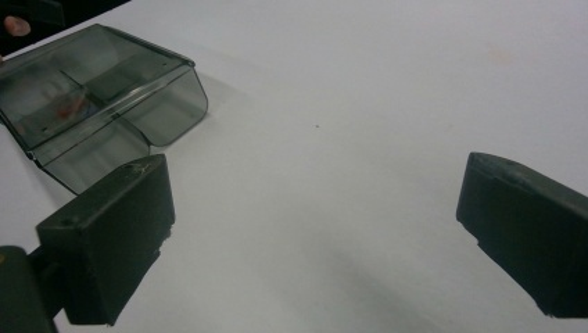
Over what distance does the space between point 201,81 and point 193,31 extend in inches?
5.15

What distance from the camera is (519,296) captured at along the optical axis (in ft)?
0.433

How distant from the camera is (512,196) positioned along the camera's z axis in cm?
6.9

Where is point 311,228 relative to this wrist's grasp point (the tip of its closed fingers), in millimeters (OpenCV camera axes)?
(1, 29, 60)

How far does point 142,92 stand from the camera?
21.5 centimetres

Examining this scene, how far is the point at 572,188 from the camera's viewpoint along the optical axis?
0.522 ft

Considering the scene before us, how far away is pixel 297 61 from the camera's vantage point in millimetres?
297

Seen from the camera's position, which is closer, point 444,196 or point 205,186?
point 444,196

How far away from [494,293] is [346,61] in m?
0.218

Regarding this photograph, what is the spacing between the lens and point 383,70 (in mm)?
262

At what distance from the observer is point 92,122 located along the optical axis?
20.4cm

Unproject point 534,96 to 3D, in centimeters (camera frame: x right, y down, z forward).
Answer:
(16.8, -4.9, 20.9)

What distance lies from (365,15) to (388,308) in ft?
1.009

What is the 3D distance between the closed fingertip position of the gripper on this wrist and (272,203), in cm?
8.1

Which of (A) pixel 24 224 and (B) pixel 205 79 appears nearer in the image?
(A) pixel 24 224

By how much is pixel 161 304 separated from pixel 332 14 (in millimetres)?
338

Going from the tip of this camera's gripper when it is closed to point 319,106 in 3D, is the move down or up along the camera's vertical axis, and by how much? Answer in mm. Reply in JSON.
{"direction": "up", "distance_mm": 55}

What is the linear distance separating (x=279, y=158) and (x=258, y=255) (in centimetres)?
7.3

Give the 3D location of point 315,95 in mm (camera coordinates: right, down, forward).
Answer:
(19, -60, 256)

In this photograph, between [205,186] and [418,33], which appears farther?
[418,33]

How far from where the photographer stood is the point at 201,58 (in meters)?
0.333

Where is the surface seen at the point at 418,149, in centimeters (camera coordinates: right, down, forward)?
(8.2, -1.1, 19.7)

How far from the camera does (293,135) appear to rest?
22.8 cm

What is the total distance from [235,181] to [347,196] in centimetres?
7.7

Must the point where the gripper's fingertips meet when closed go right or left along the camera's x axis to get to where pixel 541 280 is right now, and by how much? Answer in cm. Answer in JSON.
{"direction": "right", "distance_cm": 4.4}

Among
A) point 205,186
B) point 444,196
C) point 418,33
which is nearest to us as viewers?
point 444,196

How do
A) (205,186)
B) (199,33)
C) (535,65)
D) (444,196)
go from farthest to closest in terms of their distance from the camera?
(199,33)
(535,65)
(205,186)
(444,196)
